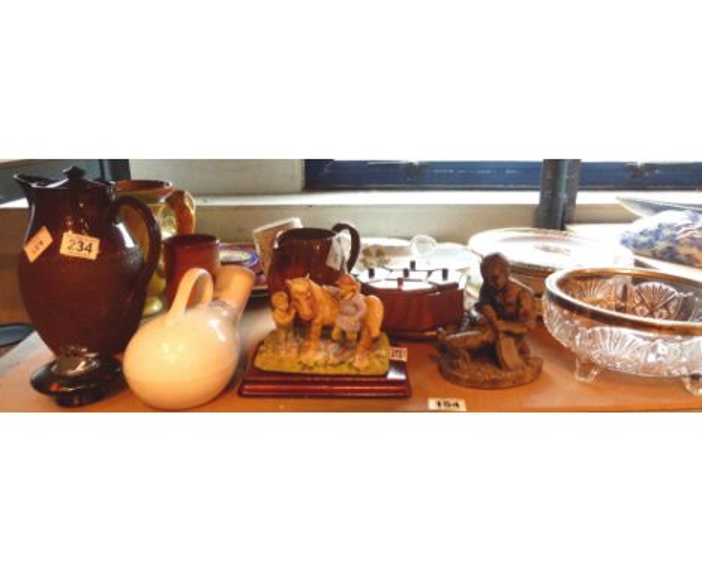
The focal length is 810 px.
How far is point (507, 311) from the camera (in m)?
0.879
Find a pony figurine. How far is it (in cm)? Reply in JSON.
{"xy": [330, 311], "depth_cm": 86.8}
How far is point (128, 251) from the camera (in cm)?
88.4
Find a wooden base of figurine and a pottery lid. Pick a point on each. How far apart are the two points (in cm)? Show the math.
Wooden base of figurine: pixel (326, 384), depth ≈ 85.5 cm
Pottery lid: pixel (75, 180), depth ≈ 86.4 cm
Difference in the image plane ≈ 34.5 cm
Depth difference = 86.4 − 85.5 = 0.9 cm
Total distance = √(difference in the image plane² + depth difference²) = √(34.5² + 0.9²) = 34.5 cm
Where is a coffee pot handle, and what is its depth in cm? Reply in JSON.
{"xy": [150, 233], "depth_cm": 87.3}
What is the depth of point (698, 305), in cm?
91.7
